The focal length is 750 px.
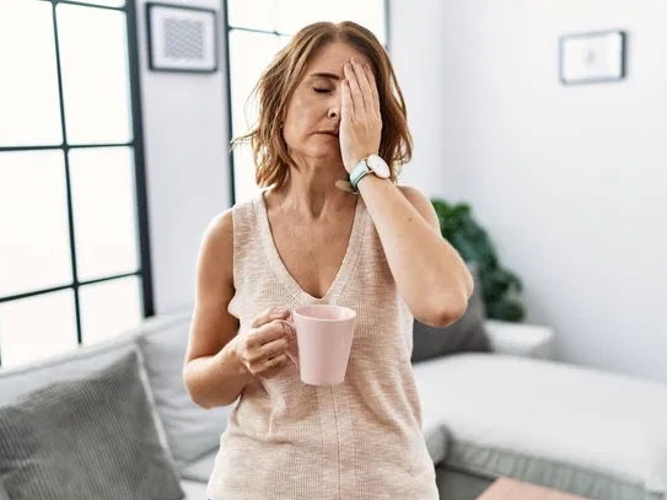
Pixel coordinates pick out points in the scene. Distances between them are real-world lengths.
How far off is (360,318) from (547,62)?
3105mm

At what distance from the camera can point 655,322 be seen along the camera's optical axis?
352cm

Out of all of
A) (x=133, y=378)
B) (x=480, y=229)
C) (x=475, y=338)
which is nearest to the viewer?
(x=133, y=378)

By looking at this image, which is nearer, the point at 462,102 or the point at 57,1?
the point at 57,1

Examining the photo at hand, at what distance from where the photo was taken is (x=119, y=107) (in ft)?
8.12

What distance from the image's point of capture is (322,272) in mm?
1015

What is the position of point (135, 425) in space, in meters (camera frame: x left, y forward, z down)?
(0.53, 2.00, 0.47)

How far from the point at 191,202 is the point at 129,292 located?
0.39 metres

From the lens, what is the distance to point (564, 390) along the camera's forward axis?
9.09ft

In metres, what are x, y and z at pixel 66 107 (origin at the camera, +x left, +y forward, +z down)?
(0.83, 2.33, -0.44)

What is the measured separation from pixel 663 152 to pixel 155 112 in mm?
2287

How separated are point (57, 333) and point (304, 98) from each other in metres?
1.68

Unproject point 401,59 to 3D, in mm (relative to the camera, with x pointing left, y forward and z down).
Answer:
(-345, 3799, -971)

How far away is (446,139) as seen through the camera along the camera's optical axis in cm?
413

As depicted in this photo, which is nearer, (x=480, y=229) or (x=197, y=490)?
(x=197, y=490)

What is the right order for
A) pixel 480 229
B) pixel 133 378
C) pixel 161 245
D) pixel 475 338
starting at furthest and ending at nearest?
pixel 480 229
pixel 475 338
pixel 161 245
pixel 133 378

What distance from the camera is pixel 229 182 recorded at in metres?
2.83

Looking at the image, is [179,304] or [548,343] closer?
[179,304]

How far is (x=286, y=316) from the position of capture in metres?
0.93

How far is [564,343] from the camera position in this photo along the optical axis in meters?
3.88

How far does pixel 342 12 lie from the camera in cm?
348

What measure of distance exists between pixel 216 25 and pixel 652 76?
2005 mm

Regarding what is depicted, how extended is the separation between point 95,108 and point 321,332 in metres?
1.80
